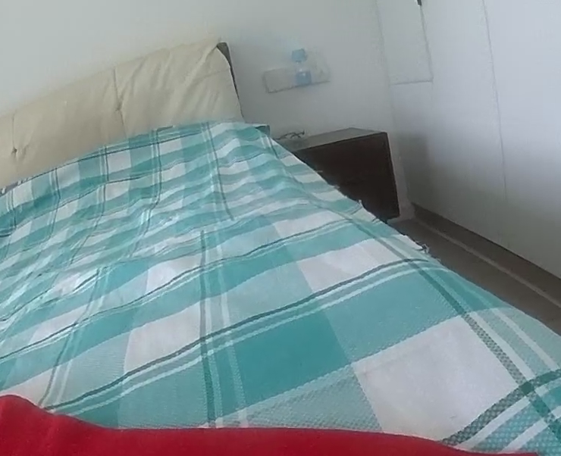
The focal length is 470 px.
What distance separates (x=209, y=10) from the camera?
5.762 feet

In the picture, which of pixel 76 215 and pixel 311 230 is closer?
pixel 311 230

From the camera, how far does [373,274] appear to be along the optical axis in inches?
14.67

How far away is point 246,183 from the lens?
1052 mm

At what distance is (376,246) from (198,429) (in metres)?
0.239

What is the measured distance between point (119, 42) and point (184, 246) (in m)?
1.397

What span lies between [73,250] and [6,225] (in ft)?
1.867

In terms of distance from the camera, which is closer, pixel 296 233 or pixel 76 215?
pixel 296 233

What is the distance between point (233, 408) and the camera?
0.935 feet

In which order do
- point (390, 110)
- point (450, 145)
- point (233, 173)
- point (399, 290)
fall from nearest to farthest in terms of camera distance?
point (399, 290) < point (233, 173) < point (450, 145) < point (390, 110)

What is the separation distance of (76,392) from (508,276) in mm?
1309

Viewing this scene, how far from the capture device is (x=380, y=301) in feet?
1.087

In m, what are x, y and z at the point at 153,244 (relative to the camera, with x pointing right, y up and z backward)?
(-0.213, -0.019, -0.767)

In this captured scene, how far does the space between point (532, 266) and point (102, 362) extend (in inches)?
49.60

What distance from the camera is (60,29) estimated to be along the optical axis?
1639 mm

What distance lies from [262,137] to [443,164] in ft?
2.264

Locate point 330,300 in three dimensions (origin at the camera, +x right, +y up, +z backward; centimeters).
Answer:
(3.9, -5.6, -35.9)

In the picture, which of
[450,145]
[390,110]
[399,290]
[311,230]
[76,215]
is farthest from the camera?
[390,110]

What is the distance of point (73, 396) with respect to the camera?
372 mm

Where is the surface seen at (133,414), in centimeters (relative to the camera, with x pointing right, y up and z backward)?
(-11.5, -13.0, -31.8)

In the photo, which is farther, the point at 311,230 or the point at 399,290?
the point at 311,230

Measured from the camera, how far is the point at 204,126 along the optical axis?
1583 mm

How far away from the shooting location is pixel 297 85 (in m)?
1.897
